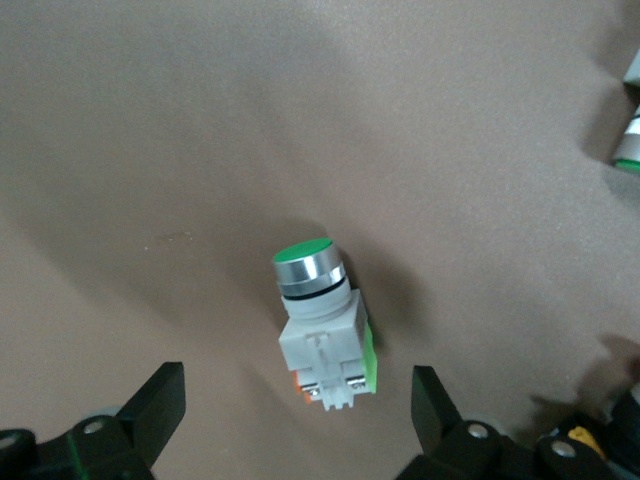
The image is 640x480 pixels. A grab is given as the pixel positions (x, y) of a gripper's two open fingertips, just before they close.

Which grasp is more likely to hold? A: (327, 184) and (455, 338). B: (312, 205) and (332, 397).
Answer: B

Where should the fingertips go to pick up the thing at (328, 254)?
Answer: [[271, 318], [388, 297]]

